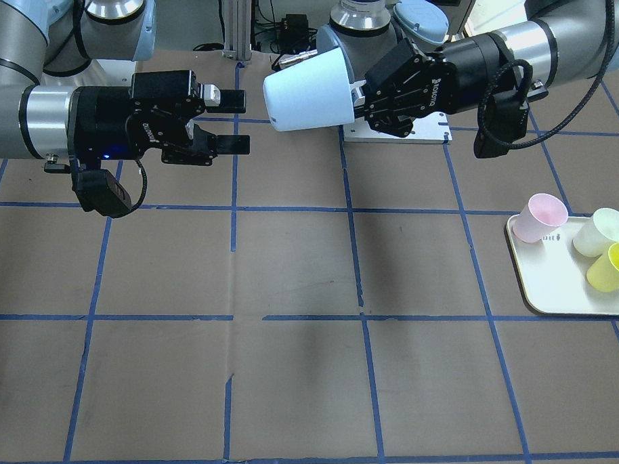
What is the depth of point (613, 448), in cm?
77.0
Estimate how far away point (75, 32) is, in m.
0.910
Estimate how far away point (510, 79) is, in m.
0.490
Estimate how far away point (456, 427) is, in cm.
77.4
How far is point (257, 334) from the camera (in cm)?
83.4
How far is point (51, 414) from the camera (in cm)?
75.7
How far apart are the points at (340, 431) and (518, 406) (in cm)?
30.8
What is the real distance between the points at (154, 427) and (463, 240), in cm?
68.1
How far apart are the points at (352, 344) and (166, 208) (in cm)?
45.2
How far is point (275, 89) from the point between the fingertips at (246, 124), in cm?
4.7
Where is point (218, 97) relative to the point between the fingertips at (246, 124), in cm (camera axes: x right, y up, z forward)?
-2.4, 1.1, -5.4
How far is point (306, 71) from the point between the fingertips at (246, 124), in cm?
8.1
